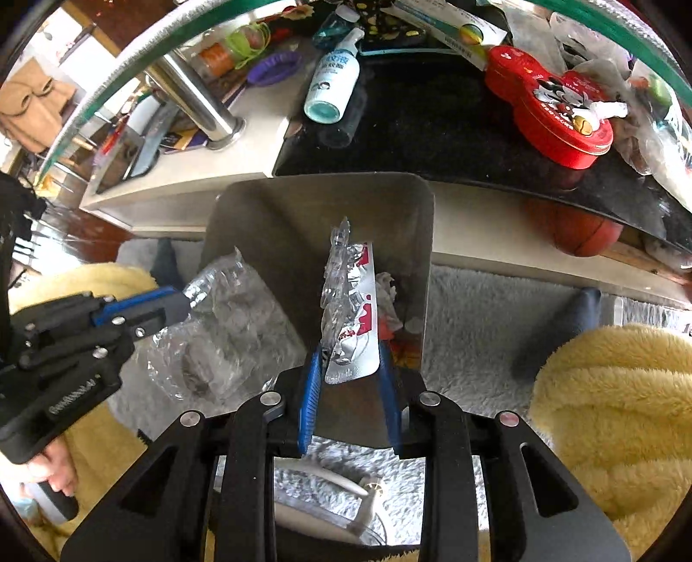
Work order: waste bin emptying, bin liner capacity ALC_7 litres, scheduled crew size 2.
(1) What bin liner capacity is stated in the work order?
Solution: The stated bin liner capacity is ALC_7 litres.
(2) Compare the silver blister pack near [350, 303] with the spot at pixel [458, 137]: which one is closer to the camera? Use a full sentence.
Solution: Between the silver blister pack near [350, 303] and the spot at pixel [458, 137], the lens is nearest to the silver blister pack near [350, 303].
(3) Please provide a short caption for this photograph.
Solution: A black gripper with blue pads holds a piece of packaging over a grey bin.
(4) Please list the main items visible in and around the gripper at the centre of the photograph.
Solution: Packaging, a grey bin, a clear plastic bag
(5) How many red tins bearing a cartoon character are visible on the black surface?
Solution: One
